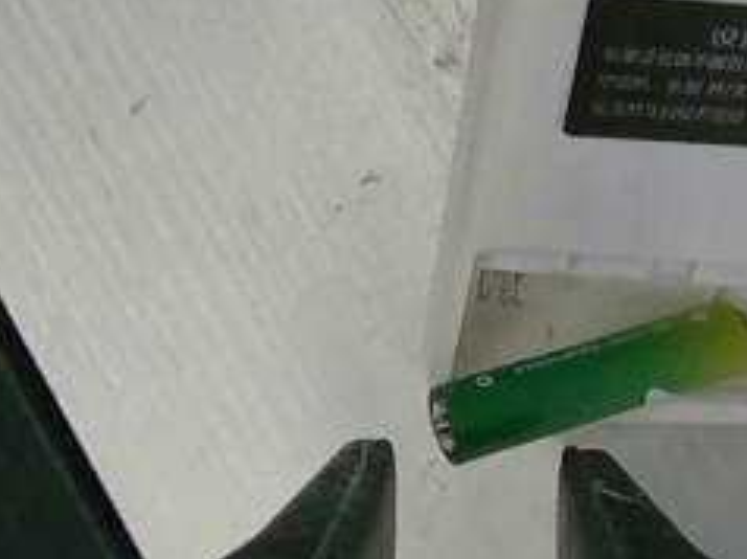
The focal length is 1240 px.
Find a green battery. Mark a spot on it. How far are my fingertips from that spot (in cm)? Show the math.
Where the fingertips would meet: at (471, 472), depth ≈ 14.9 cm
Green battery: at (525, 400), depth ≈ 15.6 cm
Forward = object depth − fingertip depth = 15.6 − 14.9 = 0.7 cm
Right of the fingertips ≈ 0.7 cm
Down from the fingertips ≈ -0.8 cm
Total distance = √(forward² + right² + down²) = √(0.7² + 0.7² + (-0.8)²) = 1.3 cm
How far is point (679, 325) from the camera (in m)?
0.162
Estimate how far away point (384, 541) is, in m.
0.139
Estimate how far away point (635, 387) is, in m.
0.160
